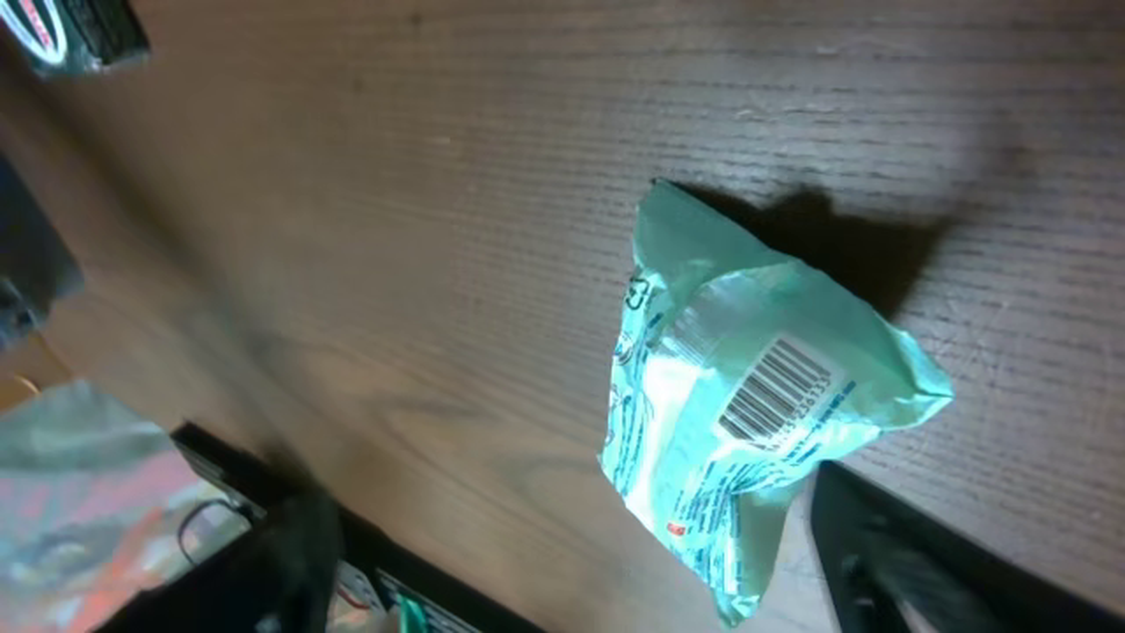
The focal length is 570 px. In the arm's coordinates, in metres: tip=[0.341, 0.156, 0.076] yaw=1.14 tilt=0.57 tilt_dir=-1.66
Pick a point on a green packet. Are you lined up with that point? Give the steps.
Green packet: at (767, 375)
Where the gripper would land: (674, 356)
Error right in the picture ~ 0.020 m
Error up in the picture ~ 0.004 m
Picture right, in the arm's axes = (cos(yaw), sin(yaw)) = (cos(1.14), sin(1.14)) = (0.418, 0.909)
Picture up, in the arm's axes = (-sin(yaw), cos(yaw)) = (-0.909, 0.418)
Move = error right * picture right + error up * picture up = 0.020 * (0.418, 0.909) + 0.004 * (-0.909, 0.418) = (0.005, 0.020) m
Target = tip + move = (0.341, 0.156) + (0.005, 0.020) = (0.346, 0.176) m
Length of the move = sqrt(0.005**2 + 0.020**2) = 0.021 m
Lined up (within 0.02 m)? 0.021 >= 0.02, so no
